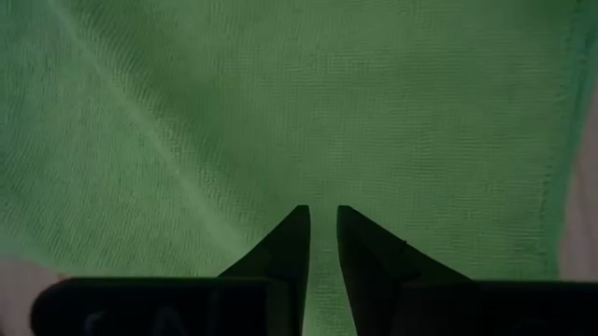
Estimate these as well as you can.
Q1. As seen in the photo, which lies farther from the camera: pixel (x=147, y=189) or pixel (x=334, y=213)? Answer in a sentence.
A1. In terms of distance to the camera, between pixel (x=147, y=189) and pixel (x=334, y=213) the larger belongs to pixel (x=147, y=189).

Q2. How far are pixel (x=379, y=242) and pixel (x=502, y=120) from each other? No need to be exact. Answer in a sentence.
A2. Taking depth into account, pixel (x=379, y=242) and pixel (x=502, y=120) are 93 mm apart.

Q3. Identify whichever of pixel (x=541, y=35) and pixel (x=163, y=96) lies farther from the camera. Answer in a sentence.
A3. Measured from the camera, the farther of pixel (x=541, y=35) and pixel (x=163, y=96) is pixel (x=163, y=96).

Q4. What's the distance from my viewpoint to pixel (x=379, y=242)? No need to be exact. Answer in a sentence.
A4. The camera is separated from pixel (x=379, y=242) by 76 mm.

